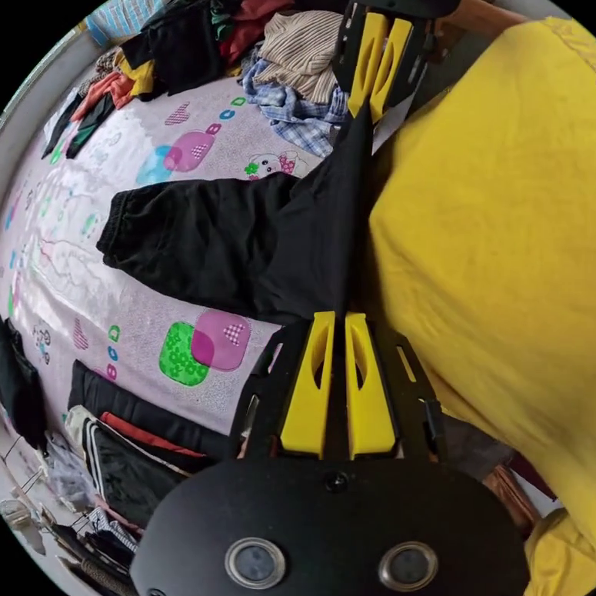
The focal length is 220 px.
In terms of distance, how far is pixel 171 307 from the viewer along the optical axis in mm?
487

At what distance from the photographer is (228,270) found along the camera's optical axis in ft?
1.530

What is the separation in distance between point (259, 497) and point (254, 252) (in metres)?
0.459

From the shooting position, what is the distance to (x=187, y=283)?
47.6 cm

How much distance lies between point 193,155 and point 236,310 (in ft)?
1.491

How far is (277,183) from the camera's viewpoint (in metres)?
0.459

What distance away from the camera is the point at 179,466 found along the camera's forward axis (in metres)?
0.361

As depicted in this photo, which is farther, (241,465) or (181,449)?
(181,449)

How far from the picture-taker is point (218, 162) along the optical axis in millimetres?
501

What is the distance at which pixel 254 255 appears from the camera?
46.6 cm

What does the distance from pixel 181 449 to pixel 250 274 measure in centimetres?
47.6

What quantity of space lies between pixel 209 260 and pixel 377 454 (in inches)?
19.69

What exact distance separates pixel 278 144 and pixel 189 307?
47.2cm

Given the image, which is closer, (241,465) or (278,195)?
(241,465)

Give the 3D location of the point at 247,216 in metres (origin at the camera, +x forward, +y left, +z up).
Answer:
(0.470, 0.117, 0.184)

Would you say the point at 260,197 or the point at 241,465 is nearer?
the point at 241,465

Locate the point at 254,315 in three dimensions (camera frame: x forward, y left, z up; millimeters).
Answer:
(477, 97, -38)

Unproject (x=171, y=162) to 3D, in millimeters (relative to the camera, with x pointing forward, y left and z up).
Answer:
(500, 372, 388)

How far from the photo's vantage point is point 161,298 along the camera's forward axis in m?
0.488

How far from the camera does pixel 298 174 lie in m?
0.498

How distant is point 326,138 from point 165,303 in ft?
1.871
